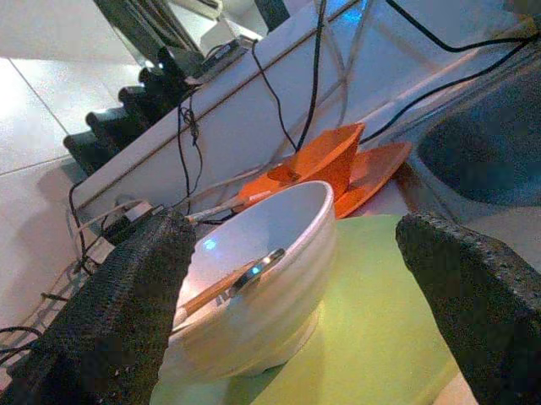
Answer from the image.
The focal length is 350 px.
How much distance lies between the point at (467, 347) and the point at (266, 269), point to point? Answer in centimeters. Estimated: 7.6 centimeters.
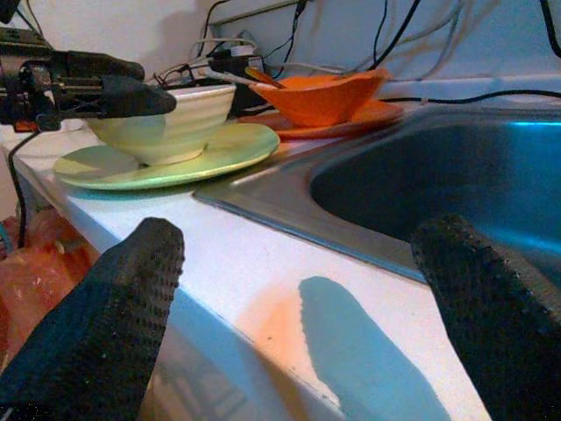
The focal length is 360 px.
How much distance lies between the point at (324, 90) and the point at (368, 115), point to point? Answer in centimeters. Estimated: 7.9 centimeters.
